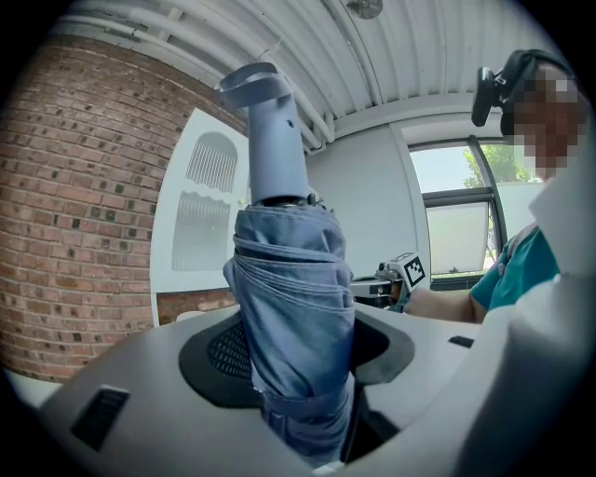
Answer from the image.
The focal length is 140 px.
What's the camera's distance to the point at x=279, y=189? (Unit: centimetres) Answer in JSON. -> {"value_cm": 6}
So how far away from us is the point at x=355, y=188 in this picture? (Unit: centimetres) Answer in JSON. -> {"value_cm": 131}
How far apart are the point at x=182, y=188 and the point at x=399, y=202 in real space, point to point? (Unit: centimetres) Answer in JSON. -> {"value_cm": 145}
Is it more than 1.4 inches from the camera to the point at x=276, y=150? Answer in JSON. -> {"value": true}
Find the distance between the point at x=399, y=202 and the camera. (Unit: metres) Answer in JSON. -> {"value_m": 1.07}
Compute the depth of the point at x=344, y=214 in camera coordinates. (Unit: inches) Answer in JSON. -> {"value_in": 53}
